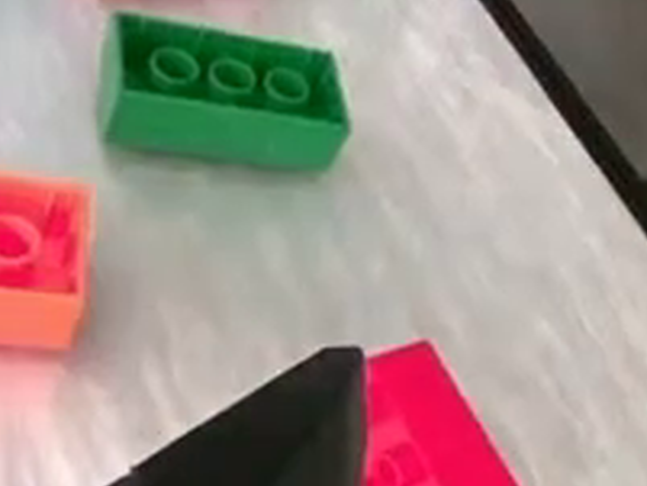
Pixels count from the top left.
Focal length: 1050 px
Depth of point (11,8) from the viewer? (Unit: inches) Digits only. 12.2
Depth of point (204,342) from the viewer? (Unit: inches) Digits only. 10.3
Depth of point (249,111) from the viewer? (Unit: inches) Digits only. 11.1
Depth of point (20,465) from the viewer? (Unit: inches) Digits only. 8.9
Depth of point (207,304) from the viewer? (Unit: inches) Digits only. 10.6
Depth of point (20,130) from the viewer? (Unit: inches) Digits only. 11.1
